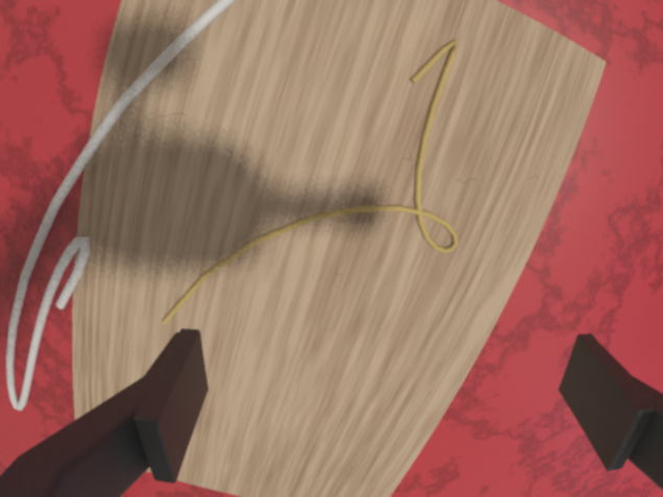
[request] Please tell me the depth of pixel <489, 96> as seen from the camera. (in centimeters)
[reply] I'd say 21.7 centimeters.
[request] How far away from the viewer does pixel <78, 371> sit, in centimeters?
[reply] Somewhere near 27.5 centimeters.
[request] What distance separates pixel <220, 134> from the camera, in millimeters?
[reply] The depth is 220 millimeters.
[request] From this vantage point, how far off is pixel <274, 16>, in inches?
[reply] That's 7.8 inches.
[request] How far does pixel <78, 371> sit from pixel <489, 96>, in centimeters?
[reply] About 32.3 centimeters apart.
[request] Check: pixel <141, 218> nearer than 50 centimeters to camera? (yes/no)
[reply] Yes.
